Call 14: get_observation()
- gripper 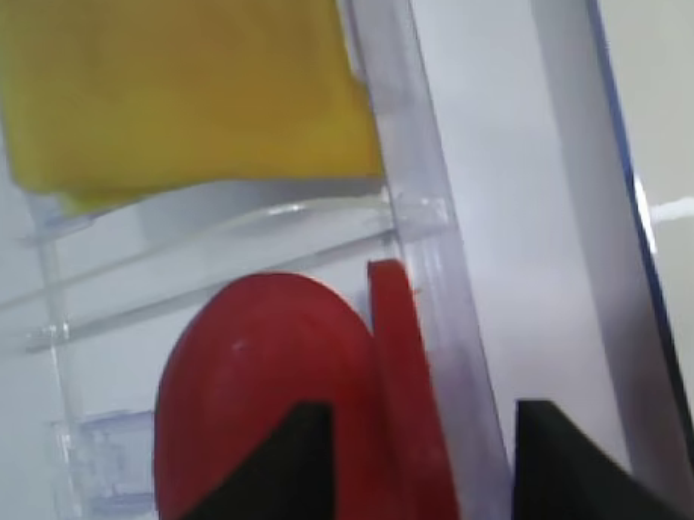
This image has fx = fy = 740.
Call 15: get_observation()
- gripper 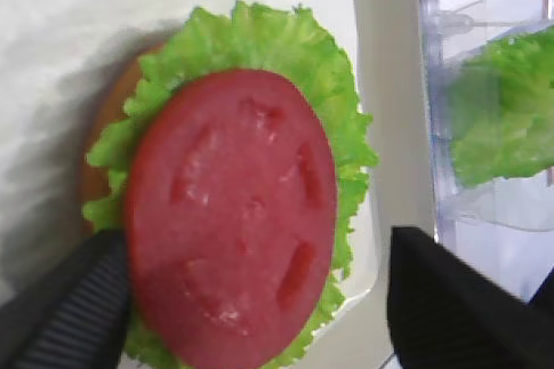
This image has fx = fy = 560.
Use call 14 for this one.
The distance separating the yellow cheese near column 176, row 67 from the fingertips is 0.11 meters.
